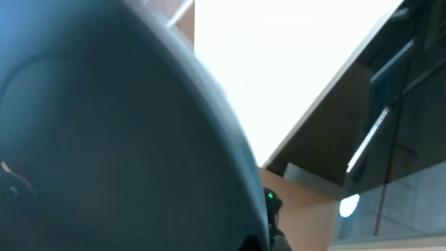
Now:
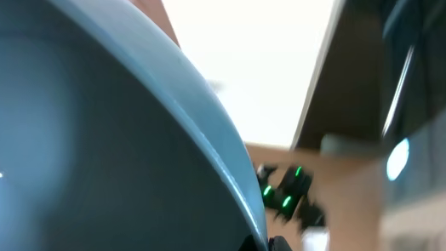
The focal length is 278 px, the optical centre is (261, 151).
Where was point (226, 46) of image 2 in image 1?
[237, 61]
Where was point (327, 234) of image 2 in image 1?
out of view
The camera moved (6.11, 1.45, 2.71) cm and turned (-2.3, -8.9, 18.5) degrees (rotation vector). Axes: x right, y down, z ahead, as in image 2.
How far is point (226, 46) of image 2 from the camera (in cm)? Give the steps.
Match in image 1: (237, 61)
Lens distortion: small
With the camera's turn undone = (237, 61) rotated by (2.3, 8.9, -18.5) degrees = (250, 55)
Shift in x = 250 - 226 = 24 px
Pixels from centre = 250 - 261 = -11 px
Depth = (focal length * move right - pixels from centre * move ahead) / shift = (278 * 6.11 - (-11) * 2.71) / 24 = (1698.58 - (-29.81)) / 24 = 1728.39 / 24 = 72.0 cm
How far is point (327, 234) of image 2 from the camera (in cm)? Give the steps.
Match in image 1: out of view, so can't triangulate
Depth by eye ≈ 60.0 cm
